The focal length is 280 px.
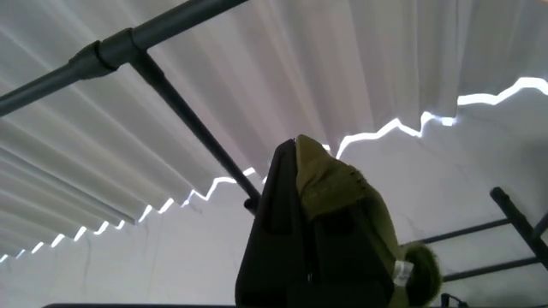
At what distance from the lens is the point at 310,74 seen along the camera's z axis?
1.142m

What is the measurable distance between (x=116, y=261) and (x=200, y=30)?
4.675 feet

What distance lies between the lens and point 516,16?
40.17 inches

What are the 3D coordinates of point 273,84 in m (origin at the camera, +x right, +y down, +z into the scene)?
(-0.002, -0.300, 1.173)

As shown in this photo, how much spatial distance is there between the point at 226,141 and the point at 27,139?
0.876 m

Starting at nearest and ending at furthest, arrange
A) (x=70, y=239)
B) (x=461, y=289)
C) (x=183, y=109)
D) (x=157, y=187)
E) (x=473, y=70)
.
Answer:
1. (x=183, y=109)
2. (x=461, y=289)
3. (x=473, y=70)
4. (x=157, y=187)
5. (x=70, y=239)

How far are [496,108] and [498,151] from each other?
0.242 meters

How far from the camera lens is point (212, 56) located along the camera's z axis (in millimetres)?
1047

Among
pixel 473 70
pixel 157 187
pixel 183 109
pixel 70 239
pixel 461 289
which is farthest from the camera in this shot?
pixel 70 239

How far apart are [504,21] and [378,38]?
0.473m

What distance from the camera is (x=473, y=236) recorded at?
3.409 ft

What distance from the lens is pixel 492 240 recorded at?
1.011 meters

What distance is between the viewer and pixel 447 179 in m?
1.201

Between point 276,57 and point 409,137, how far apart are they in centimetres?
78.8

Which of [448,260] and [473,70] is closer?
[448,260]

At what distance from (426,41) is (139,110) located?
47.34 inches

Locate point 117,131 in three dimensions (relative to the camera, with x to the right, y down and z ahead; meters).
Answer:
(-0.710, -0.108, 1.246)

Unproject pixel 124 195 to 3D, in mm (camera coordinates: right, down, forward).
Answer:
(-873, 236, 1603)

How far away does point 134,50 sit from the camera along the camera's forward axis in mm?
320

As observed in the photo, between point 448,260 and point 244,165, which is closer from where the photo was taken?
point 448,260

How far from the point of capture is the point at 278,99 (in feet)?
4.056

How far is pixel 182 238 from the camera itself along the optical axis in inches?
60.77

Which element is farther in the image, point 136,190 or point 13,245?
point 13,245
